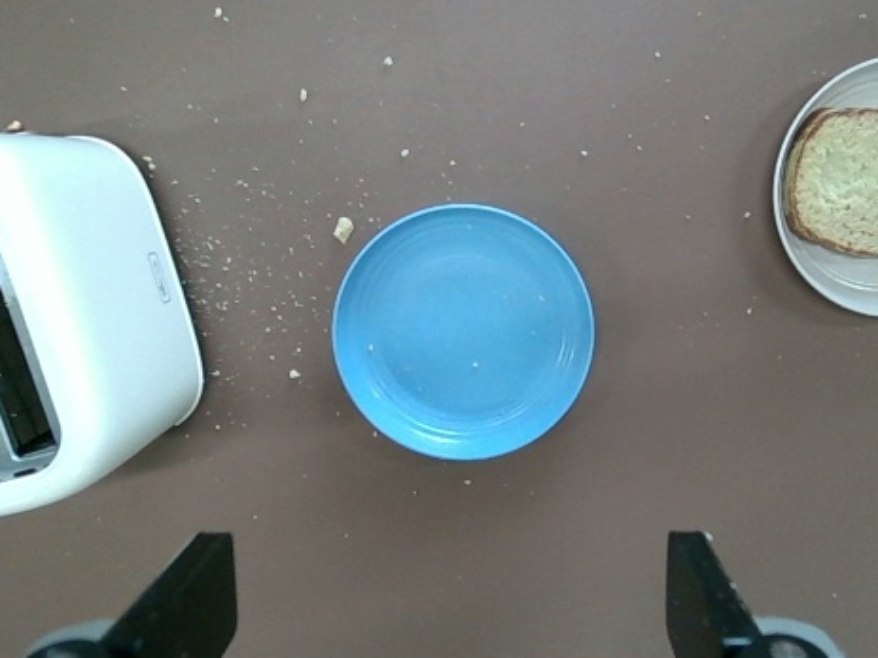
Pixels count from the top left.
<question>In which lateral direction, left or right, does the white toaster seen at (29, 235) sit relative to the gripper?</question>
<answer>left</answer>
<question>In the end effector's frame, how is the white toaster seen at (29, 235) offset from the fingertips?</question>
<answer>left 25.2 cm, up 6.1 cm, forward 24.6 cm</answer>
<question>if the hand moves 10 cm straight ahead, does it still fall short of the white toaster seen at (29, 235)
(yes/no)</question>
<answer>yes</answer>
